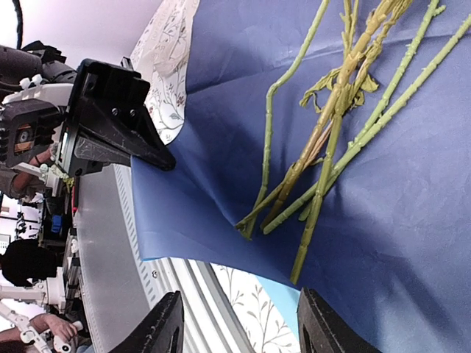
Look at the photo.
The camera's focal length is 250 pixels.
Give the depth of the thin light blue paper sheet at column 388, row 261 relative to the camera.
0.123m

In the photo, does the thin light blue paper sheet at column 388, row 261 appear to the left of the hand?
no

